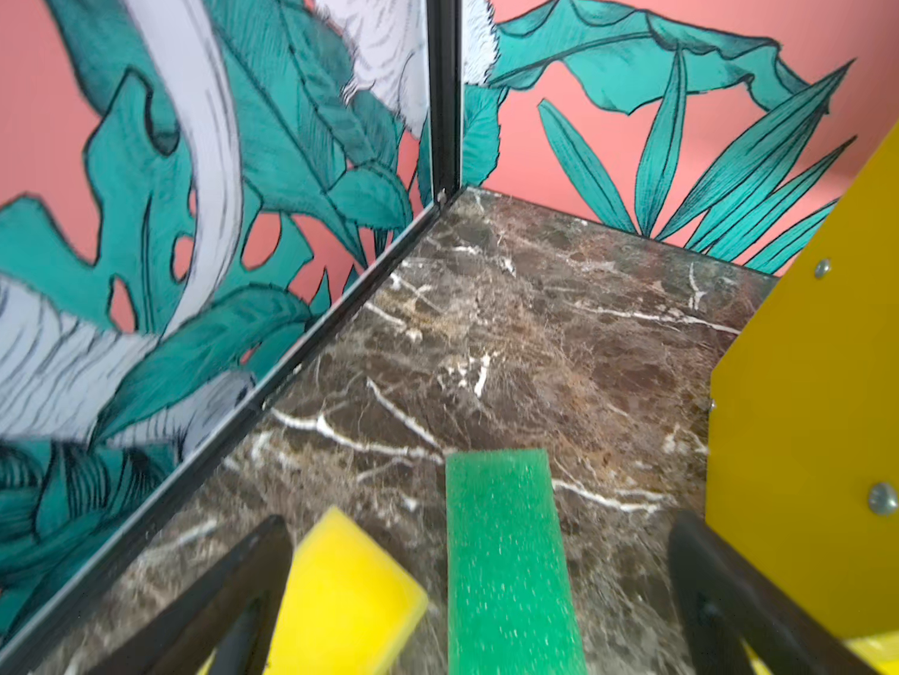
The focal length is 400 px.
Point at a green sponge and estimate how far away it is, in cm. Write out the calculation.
Position in the image: (513, 626)
Edges: (449, 564), (565, 562)
Apparent span = sqrt((565 - 449)**2 + (564 - 562)**2) = 116 px
Actual span ~ 6.6 cm
Distance from the camera = focal length * actual span / apparent span = 400 * 6.6 / 116 = 22.8 cm
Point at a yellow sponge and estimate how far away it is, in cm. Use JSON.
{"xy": [354, 604], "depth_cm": 20.2}
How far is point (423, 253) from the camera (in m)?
0.434
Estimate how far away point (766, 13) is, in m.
0.344
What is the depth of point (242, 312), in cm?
32.8
